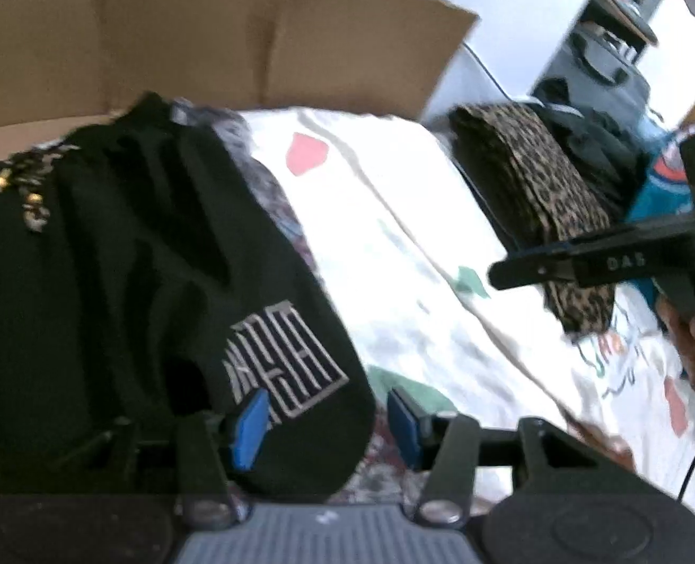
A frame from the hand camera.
Camera distance of point [568, 271]? Roughly is fine. Say it as you would aloud.
Two hundred one millimetres

Camera distance of point [155, 402]? Roughly is fine. Say it as you would aloud.
Two hundred four millimetres

Camera distance of point [486, 160]? Roughly is fine. Say it as you would aloud.
Four hundred fifty-four millimetres

Camera distance of point [464, 323]? Roughly is fine. Say it as you would aloud.
Three hundred forty-nine millimetres

